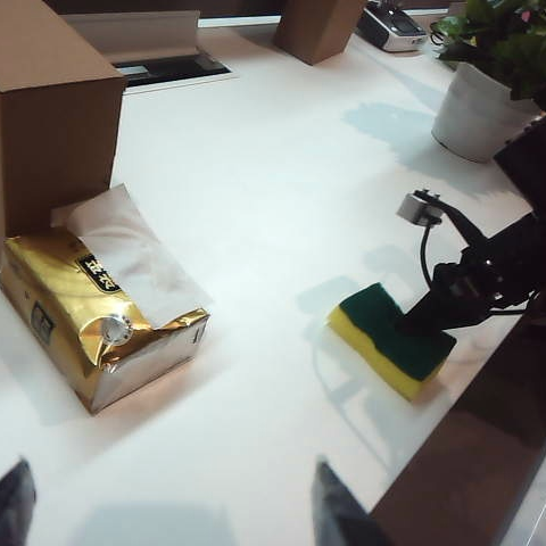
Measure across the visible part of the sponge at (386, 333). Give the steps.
True size: about 10.4 cm
Edge pixels: (344, 299), (436, 373)
Size in pixels = sqrt((436 - 344)^2 + (373 - 299)^2) = 118 px
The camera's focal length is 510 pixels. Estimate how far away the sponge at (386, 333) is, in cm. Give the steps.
Depth = focal length * true size / size in pixels = 510 * 10.4 / 118 = 44.9 cm
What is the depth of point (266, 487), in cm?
37.2
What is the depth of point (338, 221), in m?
0.643
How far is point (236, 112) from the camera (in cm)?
76.6
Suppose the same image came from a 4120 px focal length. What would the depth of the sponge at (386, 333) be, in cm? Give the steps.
Depth = focal length * true size / size in pixels = 4120 * 10.4 / 118 = 363.1 cm
